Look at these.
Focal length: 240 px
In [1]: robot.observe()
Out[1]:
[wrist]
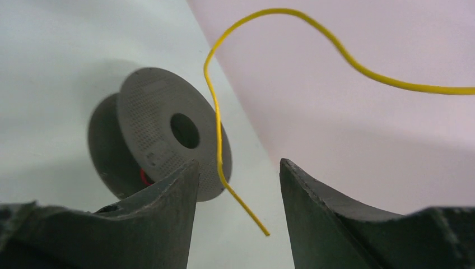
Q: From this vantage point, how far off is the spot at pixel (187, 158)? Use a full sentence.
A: Along the camera's viewing axis, the spot at pixel (187, 158) is 30.8 centimeters out.
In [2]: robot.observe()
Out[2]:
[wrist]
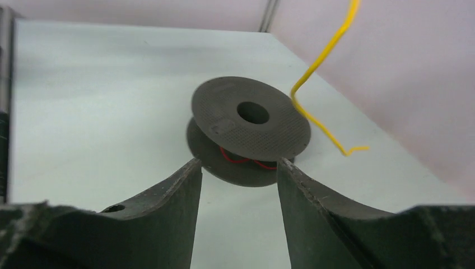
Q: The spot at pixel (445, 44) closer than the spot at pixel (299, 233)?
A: Nope.
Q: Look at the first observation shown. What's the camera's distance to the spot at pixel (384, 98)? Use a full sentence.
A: The spot at pixel (384, 98) sits 58.7 centimeters from the camera.
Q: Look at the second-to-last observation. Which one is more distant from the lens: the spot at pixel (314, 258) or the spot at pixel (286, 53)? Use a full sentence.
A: Between the spot at pixel (314, 258) and the spot at pixel (286, 53), the object deeper in the scene is the spot at pixel (286, 53).
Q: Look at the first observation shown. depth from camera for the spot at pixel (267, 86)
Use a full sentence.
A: The spot at pixel (267, 86) appears at a camera distance of 69.2 centimeters.
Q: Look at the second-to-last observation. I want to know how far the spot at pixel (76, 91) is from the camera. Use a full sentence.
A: The picture puts the spot at pixel (76, 91) at a depth of 29.6 centimeters.
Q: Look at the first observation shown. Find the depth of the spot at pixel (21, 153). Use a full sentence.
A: The range from the camera to the spot at pixel (21, 153) is 22.2 centimeters.
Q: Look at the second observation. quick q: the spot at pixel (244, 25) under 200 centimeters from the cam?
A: Yep.
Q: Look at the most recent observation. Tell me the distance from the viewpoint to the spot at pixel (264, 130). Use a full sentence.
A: The camera's distance to the spot at pixel (264, 130) comes out to 36.3 centimeters.
